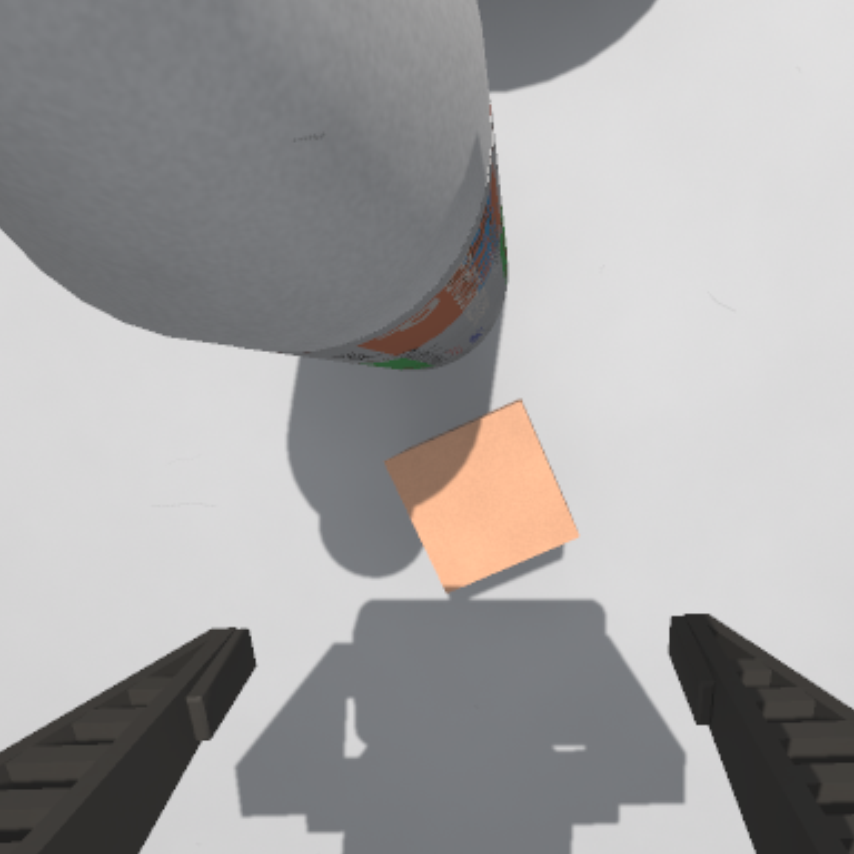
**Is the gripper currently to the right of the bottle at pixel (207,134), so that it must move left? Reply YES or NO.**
YES

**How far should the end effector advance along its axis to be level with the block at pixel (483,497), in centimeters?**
roughly 5.5 cm

